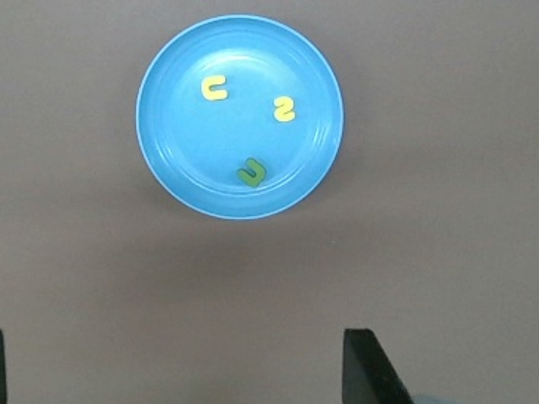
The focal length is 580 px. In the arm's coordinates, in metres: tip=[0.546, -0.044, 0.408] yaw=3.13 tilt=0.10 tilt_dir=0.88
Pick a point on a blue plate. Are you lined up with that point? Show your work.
Blue plate: at (239, 114)
Spot straight below the gripper: (227, 119)
Gap right in the image ≈ 0.011 m
Gap up in the image ≈ 0.004 m
Image right, in the arm's axes = (cos(yaw), sin(yaw)) = (cos(3.13), sin(3.13)) = (-1.000, 0.012)
Image up, in the arm's axes = (-sin(yaw), cos(yaw)) = (-0.012, -1.000)
Move = gap right * image right + gap up * image up = 0.011 * (-1.000, 0.012) + 0.004 * (-0.012, -1.000) = (-0.011, -0.004) m
Target = tip + move = (0.546, -0.044) + (-0.011, -0.004) = (0.535, -0.048) m
Length of the move = sqrt((-0.011)^2 + (-0.004)^2) = 0.012 m
Lined up (within 0.02 m)? 0.012 < 0.02, so yes
